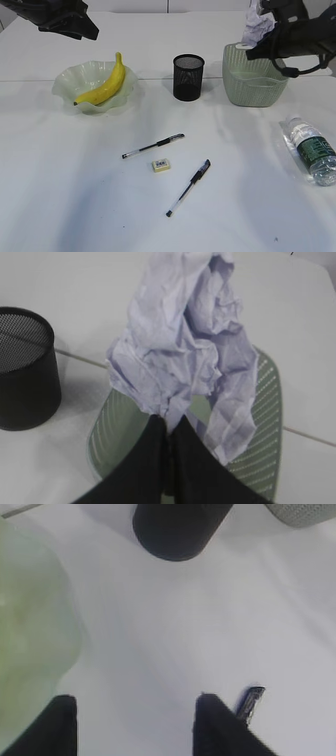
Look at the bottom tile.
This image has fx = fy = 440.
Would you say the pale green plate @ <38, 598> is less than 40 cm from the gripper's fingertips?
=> yes
